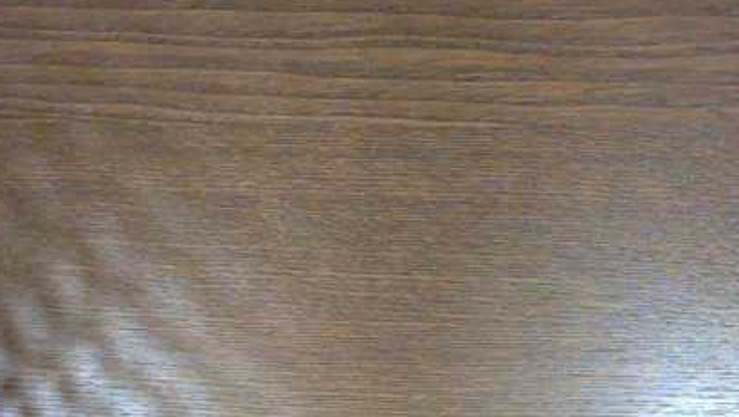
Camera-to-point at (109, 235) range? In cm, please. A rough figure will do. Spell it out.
Twenty-two centimetres.
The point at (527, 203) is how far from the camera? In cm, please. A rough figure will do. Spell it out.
Nineteen centimetres.
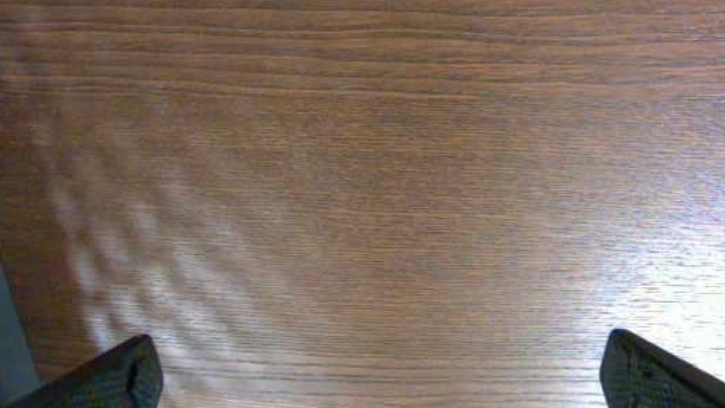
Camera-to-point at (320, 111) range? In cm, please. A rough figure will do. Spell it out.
Twenty centimetres.
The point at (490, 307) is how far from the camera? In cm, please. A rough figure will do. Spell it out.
Twenty-two centimetres.
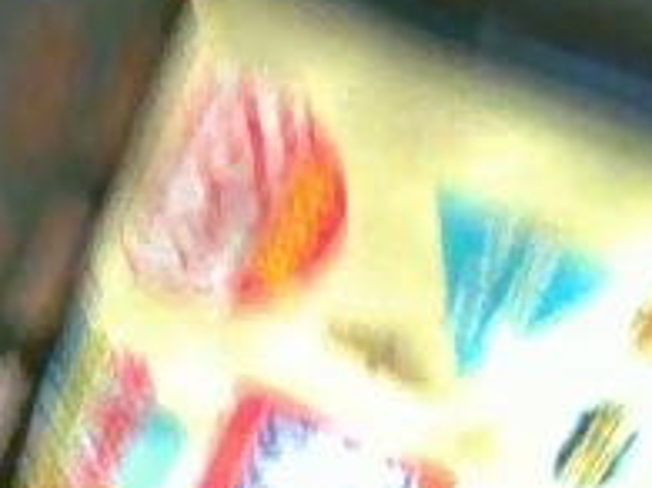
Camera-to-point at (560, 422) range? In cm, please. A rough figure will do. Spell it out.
Nineteen centimetres.
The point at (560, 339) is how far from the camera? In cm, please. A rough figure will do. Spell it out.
Nineteen centimetres.
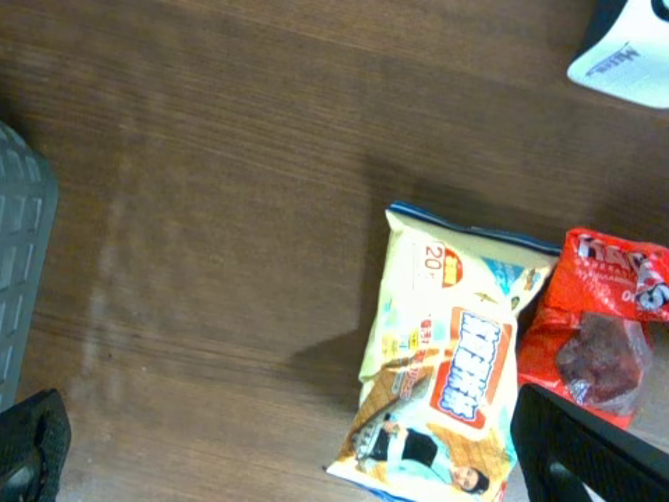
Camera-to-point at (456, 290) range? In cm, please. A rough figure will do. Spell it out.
Thirty-two centimetres.
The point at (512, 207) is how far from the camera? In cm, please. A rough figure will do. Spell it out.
Thirty-six centimetres.
